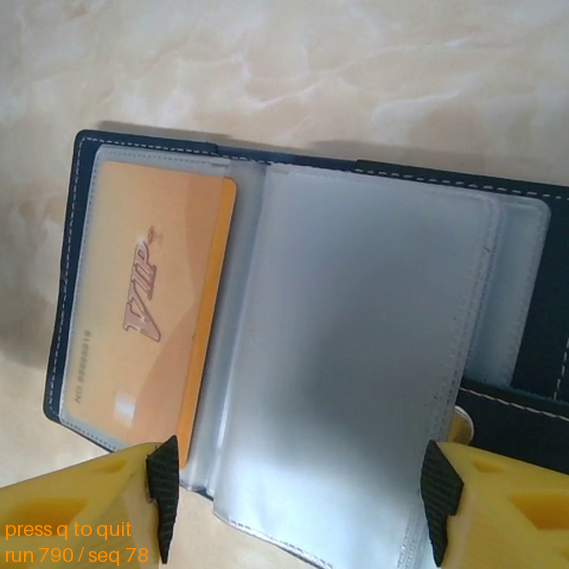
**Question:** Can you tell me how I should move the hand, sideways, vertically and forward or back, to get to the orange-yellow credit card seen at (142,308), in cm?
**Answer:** From the current fingertip position, the orange-yellow credit card seen at (142,308) is reached by moving 4.7 cm left, 0.5 cm up and 5.7 cm forward.

